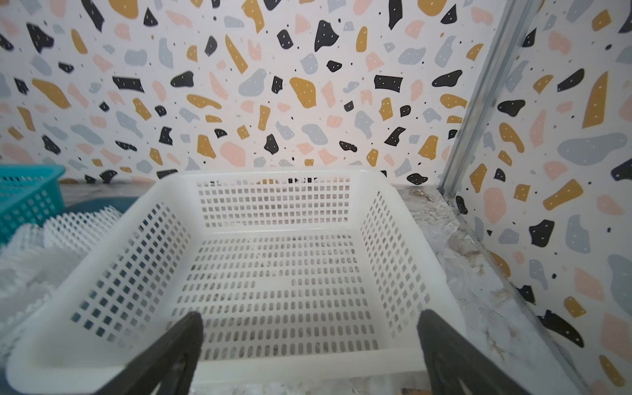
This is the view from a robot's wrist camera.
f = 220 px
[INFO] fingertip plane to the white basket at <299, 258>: 20.5 cm.
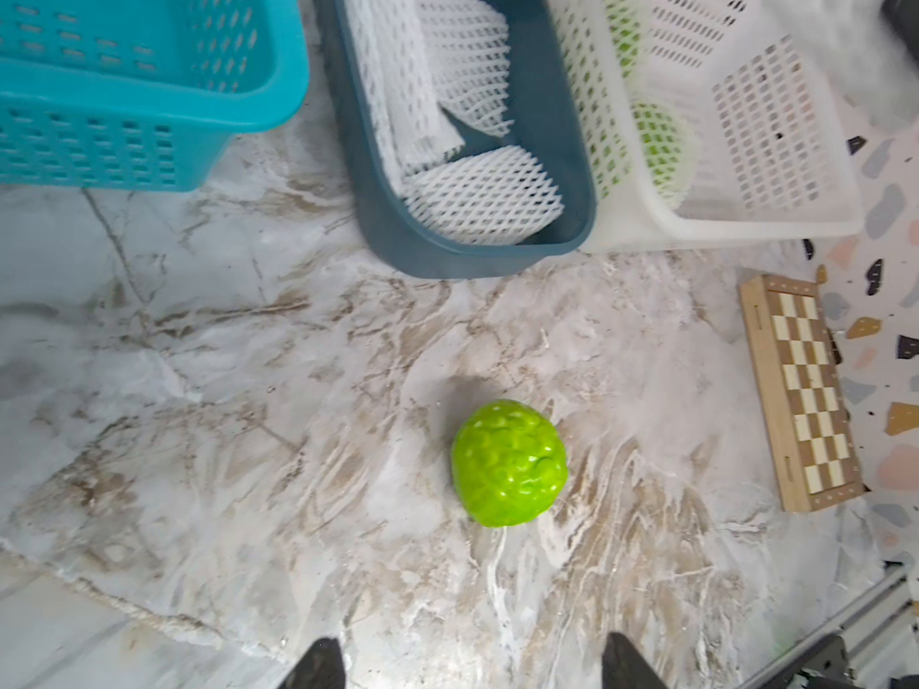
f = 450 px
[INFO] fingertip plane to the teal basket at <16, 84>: 9.5 cm.
